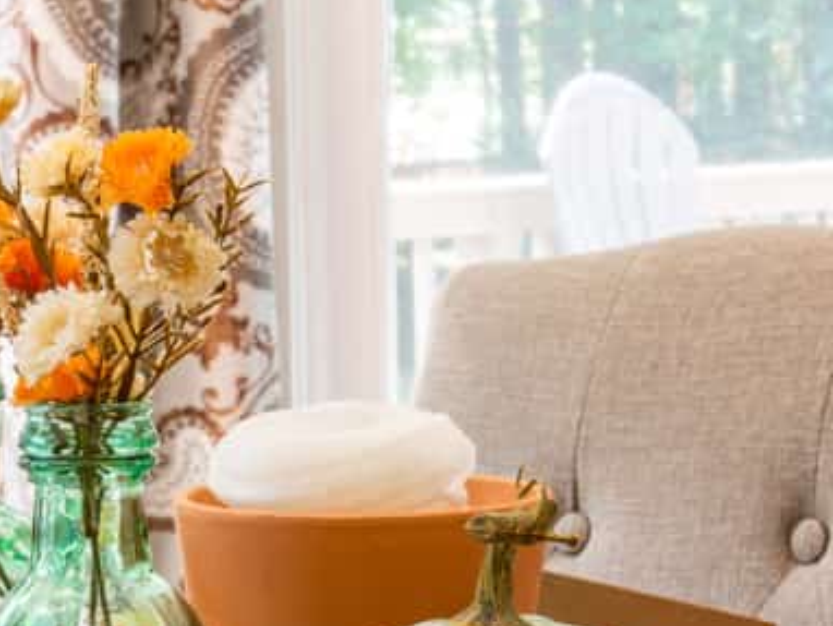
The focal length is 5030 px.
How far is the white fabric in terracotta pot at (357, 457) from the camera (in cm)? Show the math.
Opposite edges: (207, 459), (476, 457)
Actual span: about 8.5 cm
Span in the image = sqrt((476 - 207)^2 + (459 - 457)^2) = 269 px
Distance from the camera = focal length * actual span / span in the image = 5030 * 8.5 / 269 = 158.9 cm
